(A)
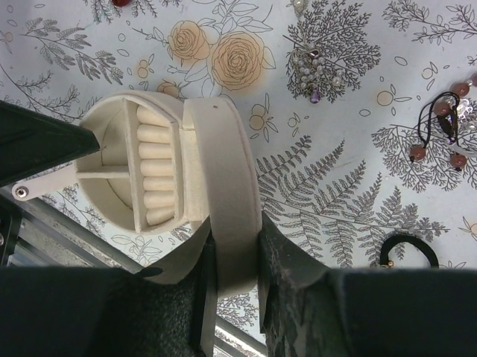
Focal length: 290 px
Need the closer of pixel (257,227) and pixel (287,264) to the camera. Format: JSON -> {"result": "pixel (287,264)"}
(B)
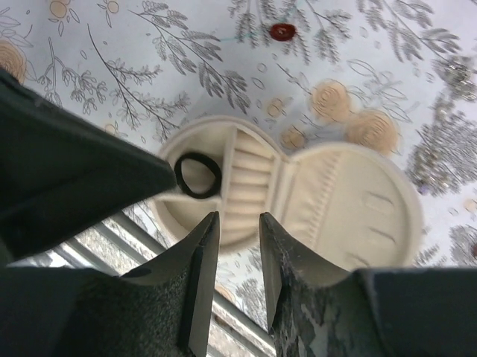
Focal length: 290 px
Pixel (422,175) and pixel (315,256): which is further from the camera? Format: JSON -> {"result": "pixel (422,175)"}
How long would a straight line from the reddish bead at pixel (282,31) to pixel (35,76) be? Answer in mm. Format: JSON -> {"result_mm": 194}
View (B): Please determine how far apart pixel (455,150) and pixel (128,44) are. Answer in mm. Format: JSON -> {"result_mm": 258}
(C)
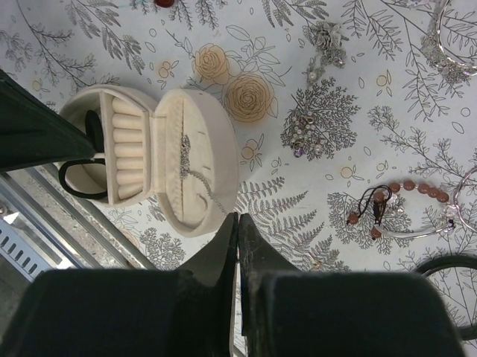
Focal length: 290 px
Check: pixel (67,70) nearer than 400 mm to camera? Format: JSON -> {"result": true}
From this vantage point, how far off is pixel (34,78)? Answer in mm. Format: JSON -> {"result_mm": 270}
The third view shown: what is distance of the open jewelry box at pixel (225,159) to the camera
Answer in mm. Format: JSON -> {"result_mm": 176}
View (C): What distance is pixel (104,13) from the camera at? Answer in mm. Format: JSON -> {"result_mm": 242}
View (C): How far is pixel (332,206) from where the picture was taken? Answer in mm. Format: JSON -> {"result_mm": 241}
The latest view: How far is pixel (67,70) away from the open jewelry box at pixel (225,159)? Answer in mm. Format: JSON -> {"result_mm": 192}
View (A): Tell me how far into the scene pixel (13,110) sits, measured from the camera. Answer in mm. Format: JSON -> {"result_mm": 168}
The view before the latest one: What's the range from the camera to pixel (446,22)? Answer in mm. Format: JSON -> {"result_mm": 198}
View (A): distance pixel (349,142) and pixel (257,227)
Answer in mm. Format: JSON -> {"result_mm": 106}
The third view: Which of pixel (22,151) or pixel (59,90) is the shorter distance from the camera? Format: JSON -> {"result": "pixel (22,151)"}
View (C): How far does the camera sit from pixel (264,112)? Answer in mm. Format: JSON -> {"result_mm": 235}
